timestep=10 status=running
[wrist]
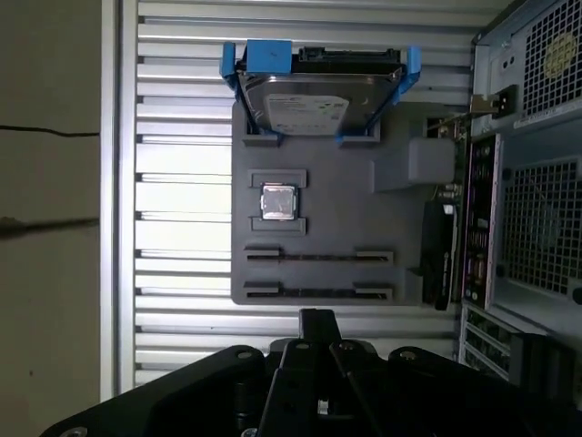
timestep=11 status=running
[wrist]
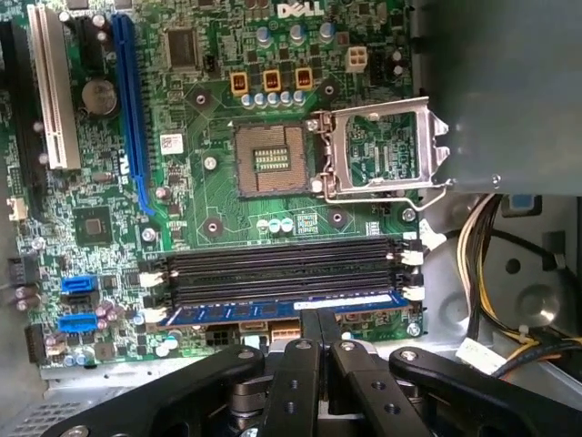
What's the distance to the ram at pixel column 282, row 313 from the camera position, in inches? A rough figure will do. ~8in
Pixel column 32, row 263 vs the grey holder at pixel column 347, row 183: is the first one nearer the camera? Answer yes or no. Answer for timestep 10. No
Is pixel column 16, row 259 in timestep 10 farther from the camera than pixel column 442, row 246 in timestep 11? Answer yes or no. Yes
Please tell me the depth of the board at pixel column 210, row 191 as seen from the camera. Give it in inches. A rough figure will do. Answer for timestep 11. ~8in
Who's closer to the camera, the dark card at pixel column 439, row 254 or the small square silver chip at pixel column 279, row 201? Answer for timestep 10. The dark card
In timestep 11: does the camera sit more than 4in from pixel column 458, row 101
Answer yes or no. Yes
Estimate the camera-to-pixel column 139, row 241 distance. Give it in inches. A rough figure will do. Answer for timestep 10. ~15in
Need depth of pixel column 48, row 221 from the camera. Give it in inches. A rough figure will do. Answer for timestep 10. ~22in
